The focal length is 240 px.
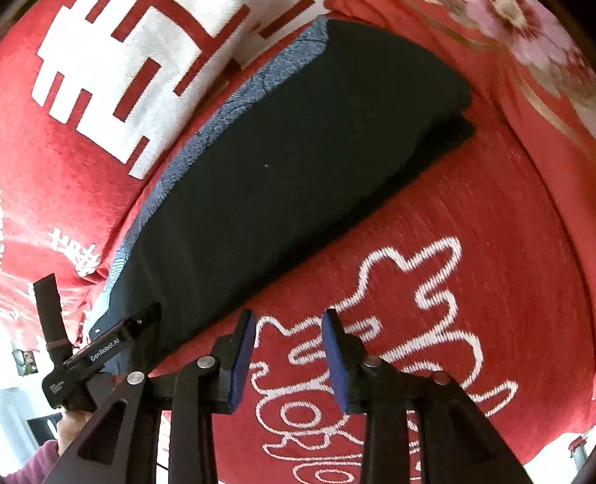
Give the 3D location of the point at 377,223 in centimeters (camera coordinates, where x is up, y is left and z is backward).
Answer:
(1.0, -4.2, -12.3)

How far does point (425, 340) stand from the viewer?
10.4 cm

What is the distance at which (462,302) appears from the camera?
0.097m

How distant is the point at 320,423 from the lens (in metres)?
0.127

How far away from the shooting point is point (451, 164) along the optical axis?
0.339 feet

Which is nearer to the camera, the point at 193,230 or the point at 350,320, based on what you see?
the point at 350,320

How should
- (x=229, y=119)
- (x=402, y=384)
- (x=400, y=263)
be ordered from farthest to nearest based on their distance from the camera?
1. (x=229, y=119)
2. (x=400, y=263)
3. (x=402, y=384)

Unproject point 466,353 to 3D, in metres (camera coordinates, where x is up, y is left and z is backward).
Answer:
(-0.056, -0.089, -0.092)

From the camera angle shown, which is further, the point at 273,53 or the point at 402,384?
the point at 273,53

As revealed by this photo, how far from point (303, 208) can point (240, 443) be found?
0.222 meters

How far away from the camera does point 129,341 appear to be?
0.519 ft

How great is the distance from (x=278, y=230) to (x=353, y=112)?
0.291 ft

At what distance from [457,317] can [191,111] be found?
275 millimetres

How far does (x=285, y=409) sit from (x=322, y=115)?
203 mm

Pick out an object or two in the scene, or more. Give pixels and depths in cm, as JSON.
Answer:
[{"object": "pants", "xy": [293, 145], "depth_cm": 14.7}]

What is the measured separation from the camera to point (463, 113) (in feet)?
0.320

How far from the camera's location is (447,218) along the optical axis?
0.104 meters

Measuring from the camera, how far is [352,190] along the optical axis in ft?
0.425
